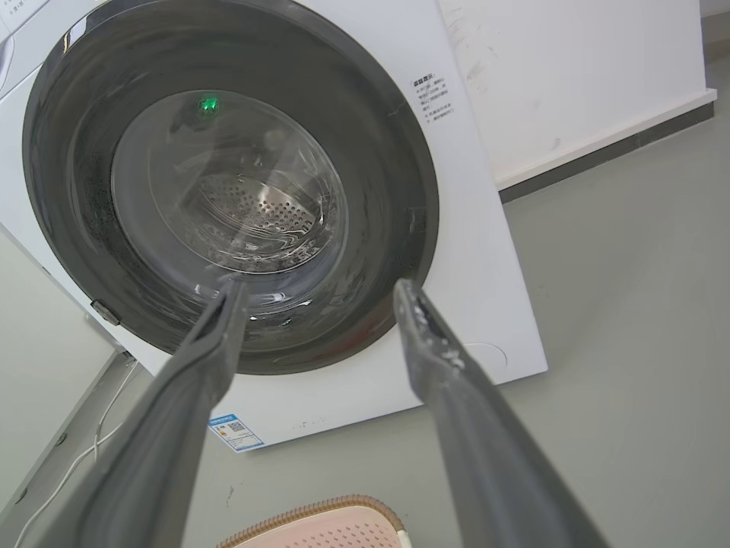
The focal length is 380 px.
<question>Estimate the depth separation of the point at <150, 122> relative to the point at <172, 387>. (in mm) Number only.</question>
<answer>324</answer>
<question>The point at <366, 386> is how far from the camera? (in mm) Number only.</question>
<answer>656</answer>
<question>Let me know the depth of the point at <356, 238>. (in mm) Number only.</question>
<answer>469</answer>
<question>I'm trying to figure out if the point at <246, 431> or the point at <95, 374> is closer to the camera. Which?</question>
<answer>point at <246, 431></answer>
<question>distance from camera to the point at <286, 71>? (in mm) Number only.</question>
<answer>340</answer>
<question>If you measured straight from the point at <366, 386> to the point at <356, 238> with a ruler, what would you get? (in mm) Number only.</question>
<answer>303</answer>
